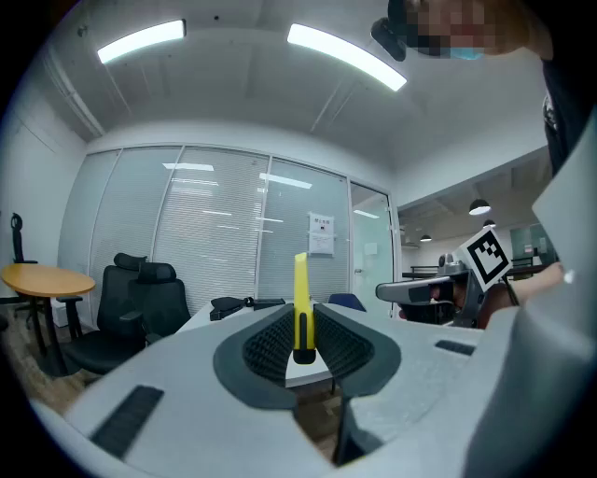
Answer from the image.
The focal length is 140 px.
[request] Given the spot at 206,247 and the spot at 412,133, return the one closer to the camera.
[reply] spot at 206,247
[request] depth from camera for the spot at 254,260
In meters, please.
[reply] 1.28
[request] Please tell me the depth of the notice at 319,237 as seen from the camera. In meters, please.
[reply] 1.53
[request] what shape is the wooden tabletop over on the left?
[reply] round
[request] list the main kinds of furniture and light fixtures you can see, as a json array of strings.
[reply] ["office chair", "table", "ceiling strip light", "pendant lamp"]
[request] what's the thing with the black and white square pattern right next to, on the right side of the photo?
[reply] it's next to a dark grey gripper-like device.
